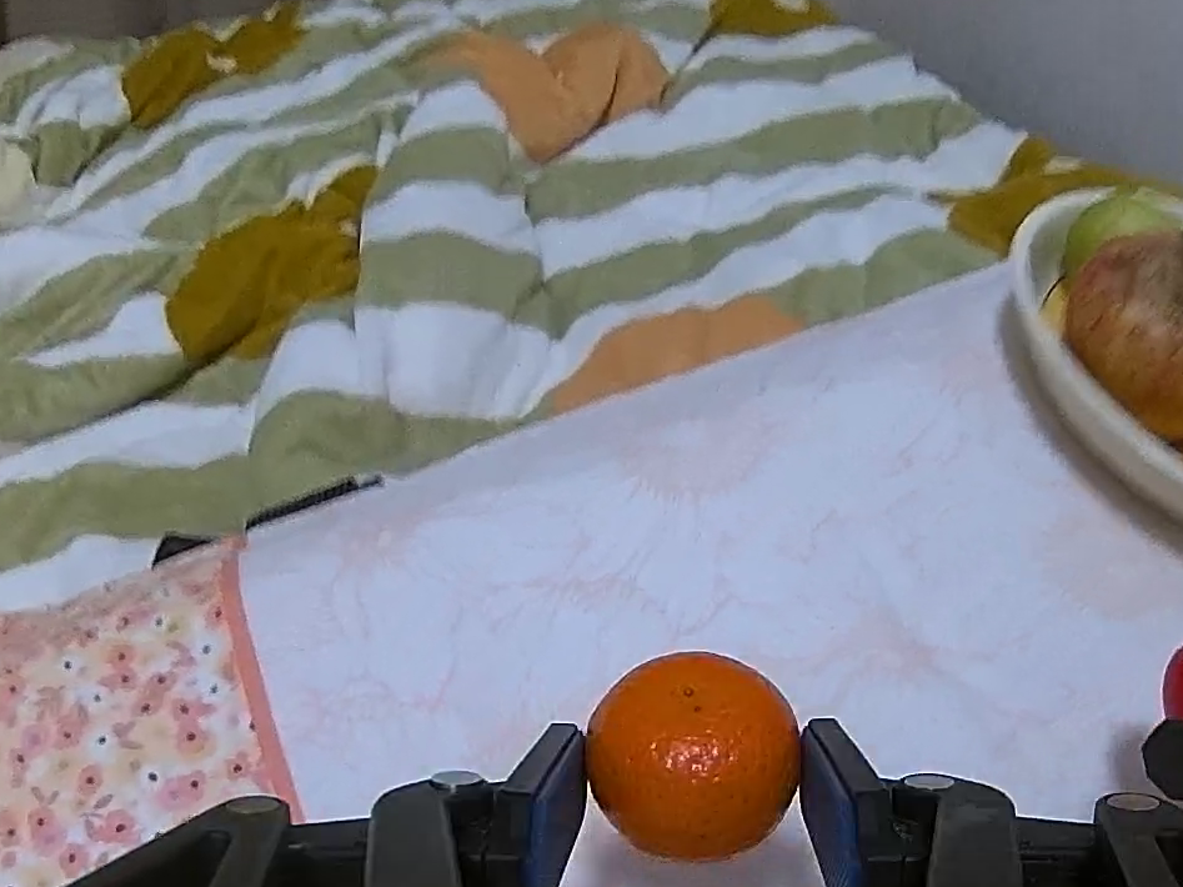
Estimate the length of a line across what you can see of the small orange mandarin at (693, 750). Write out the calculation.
Real size ≈ 3.5 cm
Opposite edges: (693, 652), (693, 862)
Apparent size = 862 − 652 = 210 px
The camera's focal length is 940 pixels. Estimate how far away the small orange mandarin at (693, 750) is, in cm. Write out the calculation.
Depth = focal length × real size / apparent size = 940 × 3.5 / 210 = 15.7 cm
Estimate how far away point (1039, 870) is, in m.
0.097
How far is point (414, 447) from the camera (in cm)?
49.5
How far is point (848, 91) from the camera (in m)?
0.830
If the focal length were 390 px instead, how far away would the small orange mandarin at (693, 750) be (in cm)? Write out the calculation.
Depth = focal length × real size / apparent size = 390 × 3.5 / 210 = 6.5 cm
